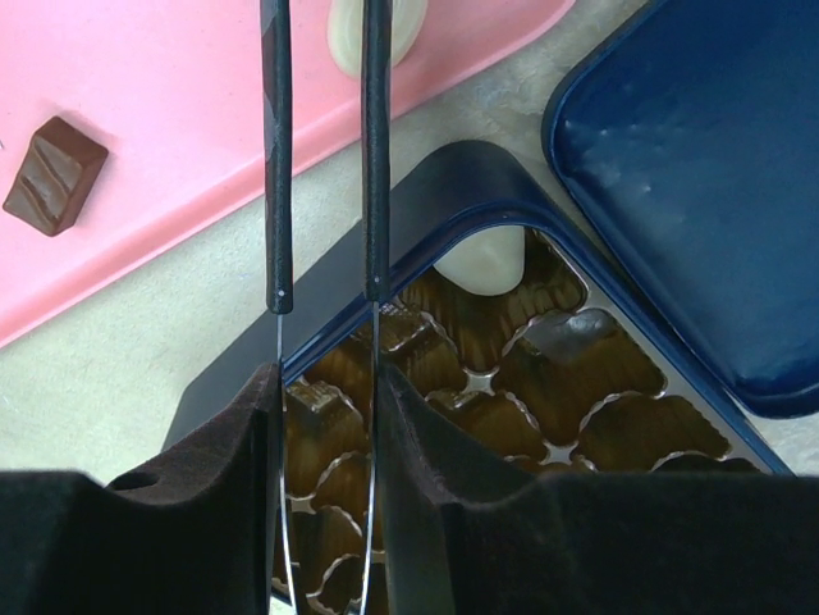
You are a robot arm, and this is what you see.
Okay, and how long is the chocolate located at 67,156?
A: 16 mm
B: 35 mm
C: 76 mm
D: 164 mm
B
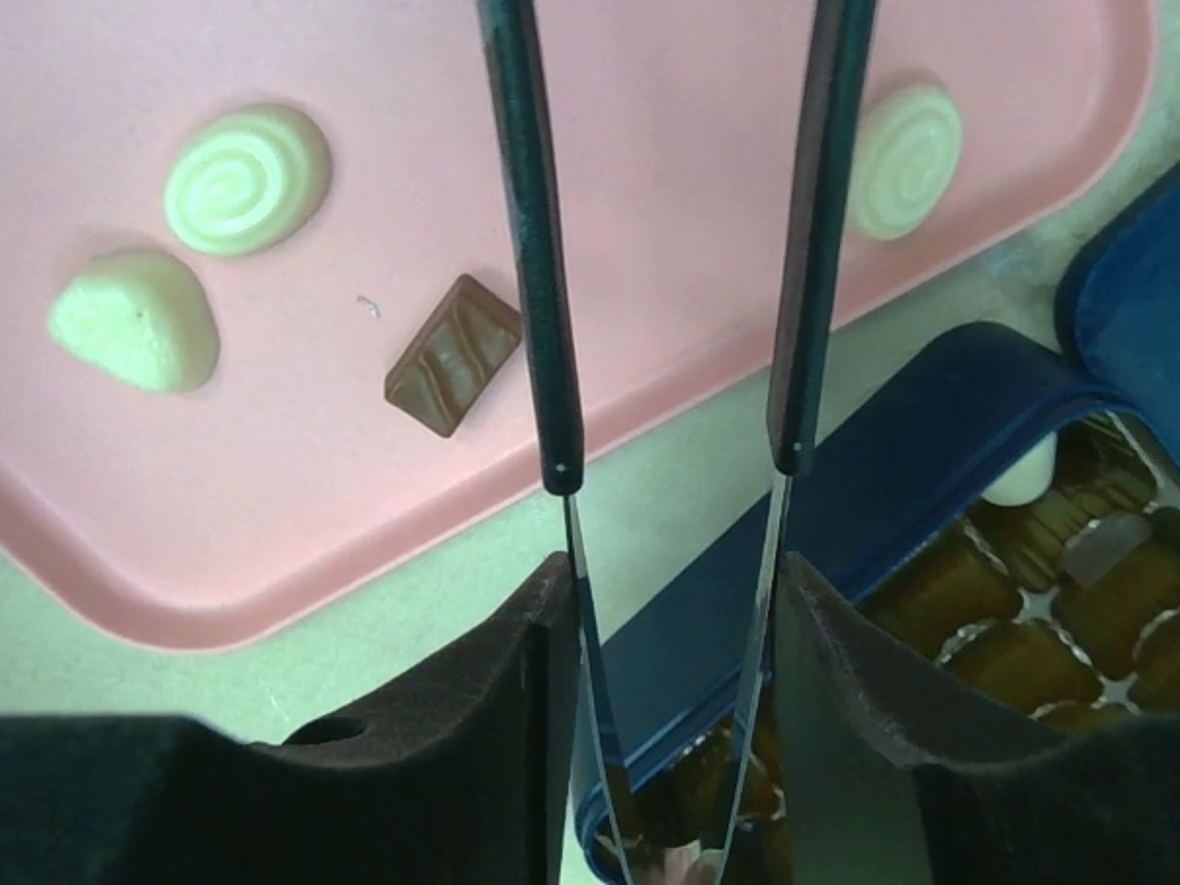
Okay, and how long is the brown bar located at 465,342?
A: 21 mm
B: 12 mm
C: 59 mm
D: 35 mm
D
